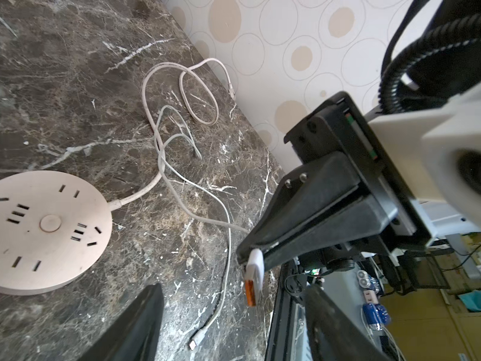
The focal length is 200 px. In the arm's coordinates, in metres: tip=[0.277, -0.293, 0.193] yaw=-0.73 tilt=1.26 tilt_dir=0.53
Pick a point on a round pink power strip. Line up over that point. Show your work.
Round pink power strip: at (33, 231)
Where the gripper would land: (106, 324)
Offset right in the image ~ -0.087 m
Offset up in the image ~ 0.055 m
Image right, in the arm's axes = (cos(yaw), sin(yaw)) = (cos(-0.73), sin(-0.73)) = (0.745, -0.667)
Image up, in the arm's axes = (-sin(yaw), cos(yaw)) = (0.667, 0.745)
Move = offset right * image right + offset up * image up = -0.087 * (0.745, -0.667) + 0.055 * (0.667, 0.745) = (-0.028, 0.099) m
Goal = tip + move = (0.277, -0.293) + (-0.028, 0.099) = (0.249, -0.194) m
Distance to move = sqrt((-0.028)**2 + 0.099**2) = 0.103 m
Already lined up (within 0.02 m)? 0.103 >= 0.02, so no
